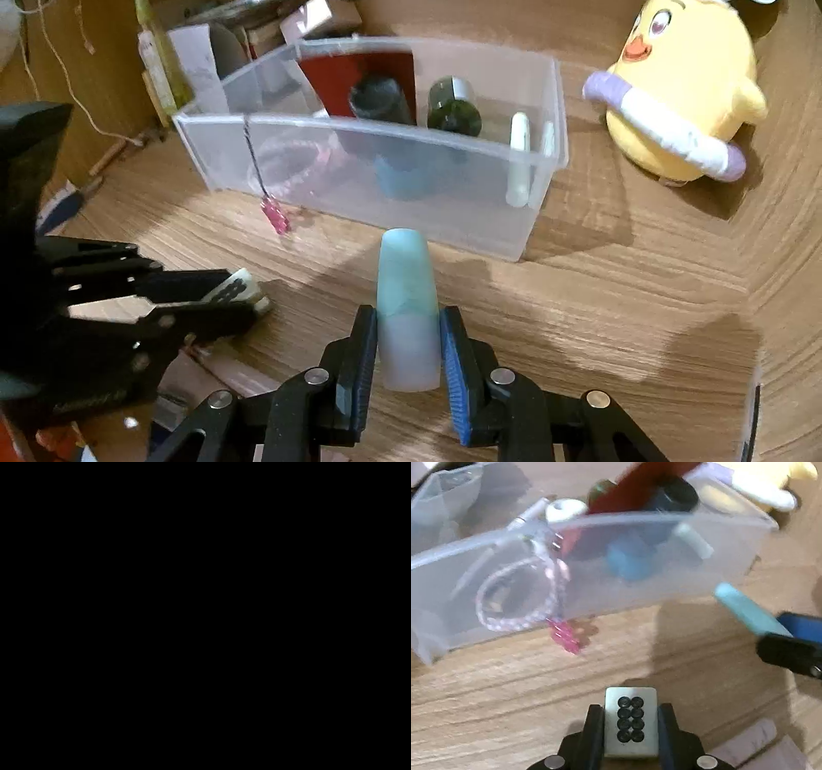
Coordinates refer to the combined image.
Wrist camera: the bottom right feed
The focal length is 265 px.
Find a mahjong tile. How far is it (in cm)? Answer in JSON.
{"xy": [631, 723], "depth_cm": 11.7}
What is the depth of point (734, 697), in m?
0.156
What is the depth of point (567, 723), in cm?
13.2
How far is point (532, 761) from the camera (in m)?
0.117
